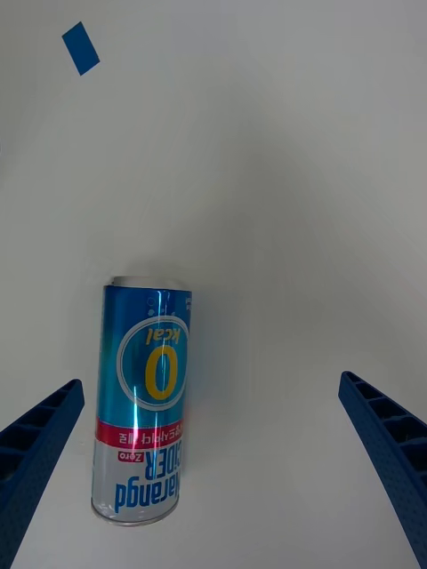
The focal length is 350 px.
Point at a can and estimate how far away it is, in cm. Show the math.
Pixel: (142, 400)
Edges: (133, 525), (148, 284)
Apparent size = sqrt((148 - 133)^2 + (525 - 284)^2) = 241 px
Actual size ≈ 13.0 cm
Distance = focal length * actual size / apparent size = 350 * 13.0 / 241 = 18.9 cm
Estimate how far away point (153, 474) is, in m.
0.189
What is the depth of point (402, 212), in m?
0.203
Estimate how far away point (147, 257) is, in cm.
24.2
